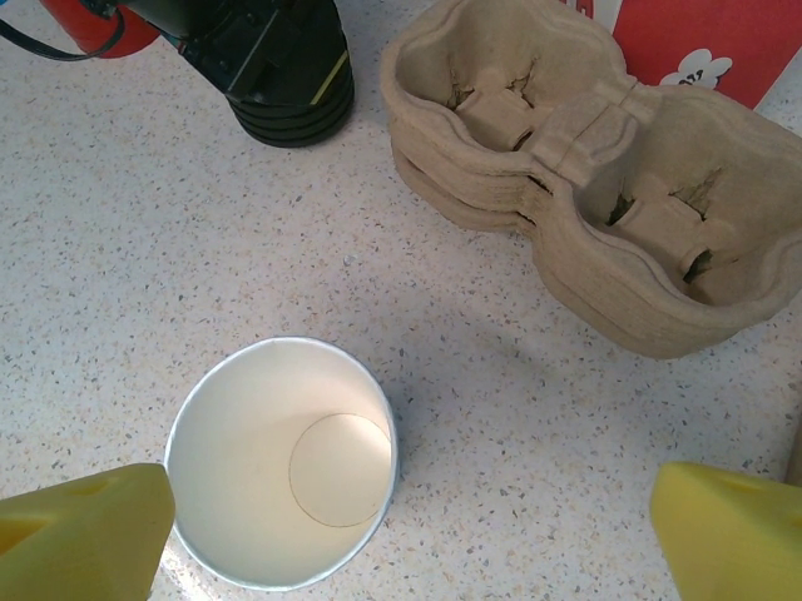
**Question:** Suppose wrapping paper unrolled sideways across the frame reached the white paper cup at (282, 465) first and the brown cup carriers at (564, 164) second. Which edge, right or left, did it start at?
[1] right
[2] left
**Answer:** [2] left

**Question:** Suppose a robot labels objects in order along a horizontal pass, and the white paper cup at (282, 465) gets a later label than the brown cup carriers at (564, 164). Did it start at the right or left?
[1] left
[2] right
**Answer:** [2] right

